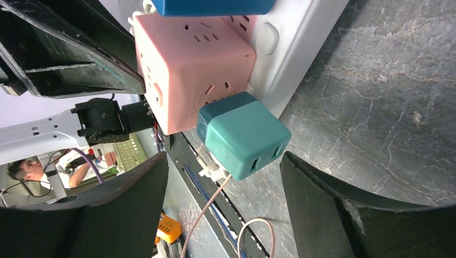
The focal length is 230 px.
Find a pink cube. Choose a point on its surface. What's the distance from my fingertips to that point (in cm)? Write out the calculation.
Where the fingertips would meet: at (224, 156), depth ≈ 15.0 cm
Pink cube: at (195, 56), depth ≈ 12.5 cm
Forward = object depth − fingertip depth = 12.5 − 15.0 = -2.5 cm
Right of the fingertips ≈ -1.5 cm
Down from the fingertips ≈ -5.6 cm
Straight-line distance = √(forward² + right² + down²) = √((-2.5)² + (-1.5)² + (-5.6)²) = 6.3 cm
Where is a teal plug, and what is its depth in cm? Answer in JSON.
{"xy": [246, 137], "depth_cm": 11.6}
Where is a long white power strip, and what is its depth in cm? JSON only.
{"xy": [287, 37], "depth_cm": 12.2}
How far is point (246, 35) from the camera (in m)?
0.147
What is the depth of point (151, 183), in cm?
11.4
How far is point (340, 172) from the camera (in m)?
0.155
